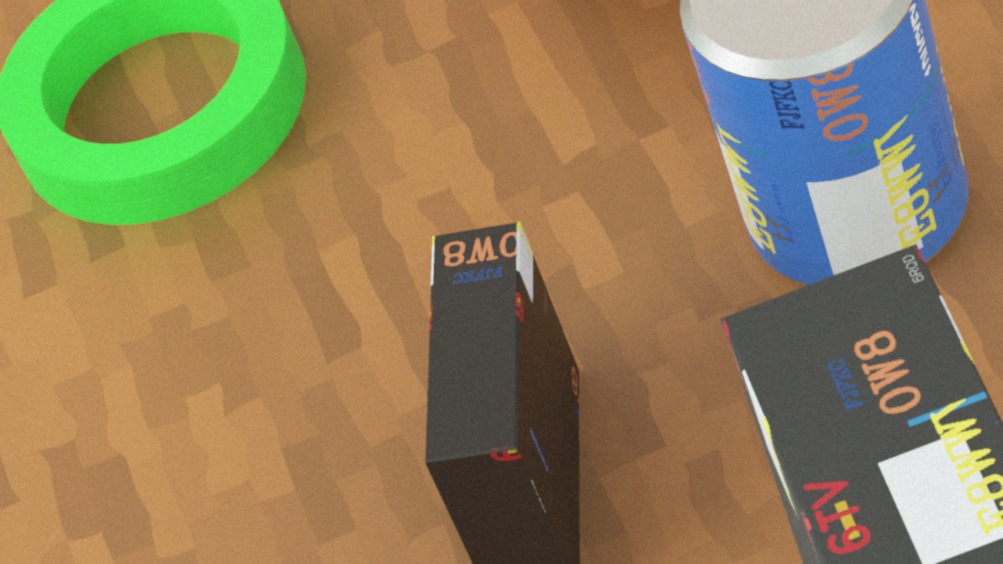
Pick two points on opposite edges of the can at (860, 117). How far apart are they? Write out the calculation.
Physical span ≈ 7.3 cm
Opposite edges: (721, 150), (948, 97)
Span in pixels = √((948 − 721)² + (150 − 97)²) = 233 px
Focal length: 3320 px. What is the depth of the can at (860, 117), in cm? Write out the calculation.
Distance from the camera = focal length × physical span ÷ span in pixels = 3320 × 7.3 ÷ 233 = 104.0 cm
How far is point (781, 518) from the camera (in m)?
1.03
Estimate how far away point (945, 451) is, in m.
0.77
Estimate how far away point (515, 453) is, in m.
0.97
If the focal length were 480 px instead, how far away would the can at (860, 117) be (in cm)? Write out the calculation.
Distance from the camera = focal length × physical span ÷ span in pixels = 480 × 7.3 ÷ 233 = 15.0 cm
